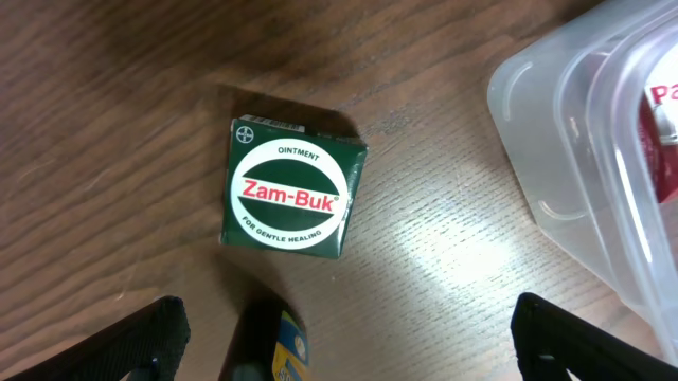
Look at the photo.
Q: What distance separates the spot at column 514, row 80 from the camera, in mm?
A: ~181 millimetres
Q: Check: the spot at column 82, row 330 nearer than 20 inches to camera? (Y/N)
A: Y
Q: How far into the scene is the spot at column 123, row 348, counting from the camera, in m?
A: ~0.070 metres
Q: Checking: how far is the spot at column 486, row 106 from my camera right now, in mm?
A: ~188 millimetres
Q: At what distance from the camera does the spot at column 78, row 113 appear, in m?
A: ~0.180 metres
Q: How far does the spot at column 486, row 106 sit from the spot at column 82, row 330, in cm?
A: ~28.5 centimetres
